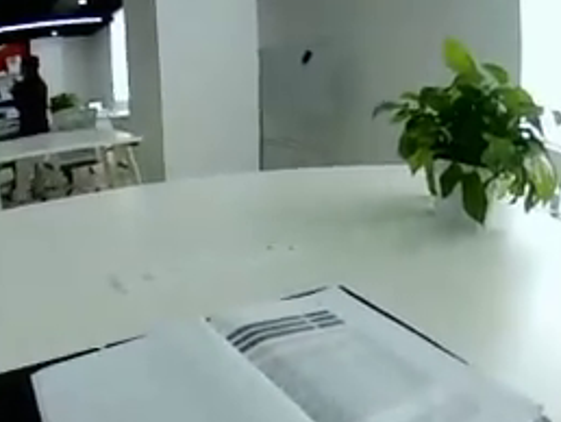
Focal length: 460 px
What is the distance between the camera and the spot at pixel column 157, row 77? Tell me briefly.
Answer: 2.78 meters from the camera.
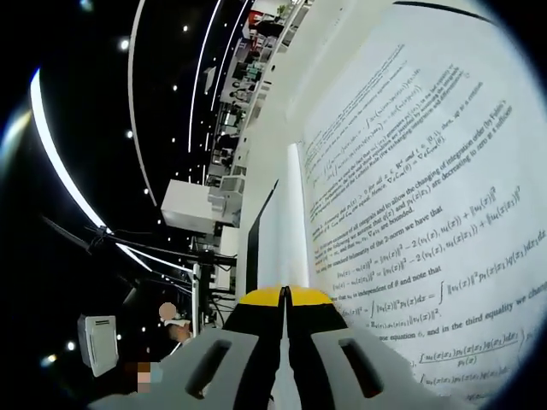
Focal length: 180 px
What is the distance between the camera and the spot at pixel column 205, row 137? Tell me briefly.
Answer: 4.97 meters from the camera.
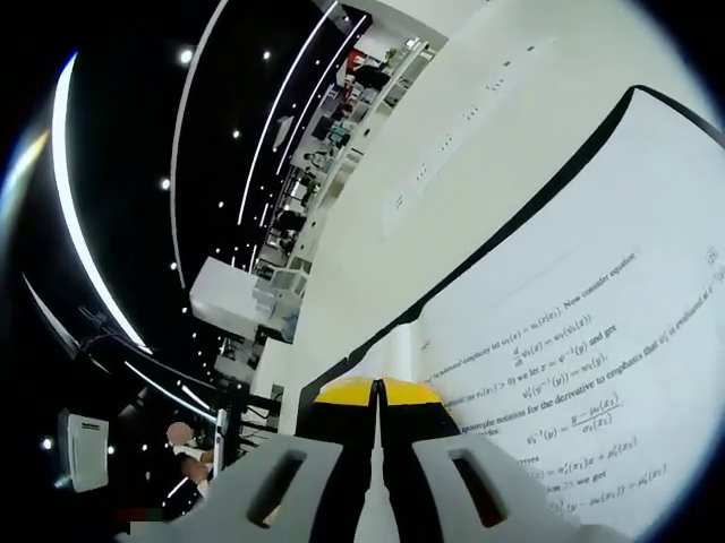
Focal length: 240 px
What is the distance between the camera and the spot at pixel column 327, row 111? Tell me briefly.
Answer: 3.88 meters from the camera.
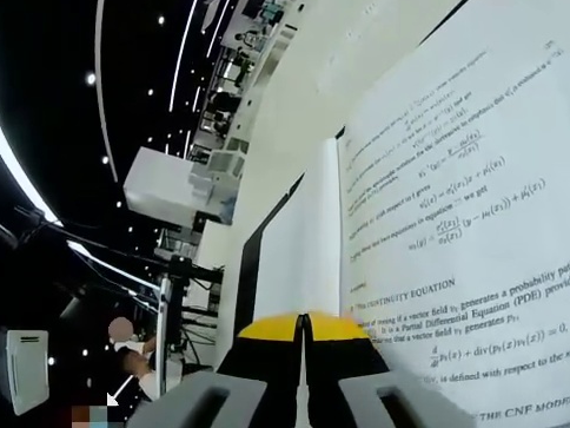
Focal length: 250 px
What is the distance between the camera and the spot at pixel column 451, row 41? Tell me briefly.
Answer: 0.08 meters from the camera.
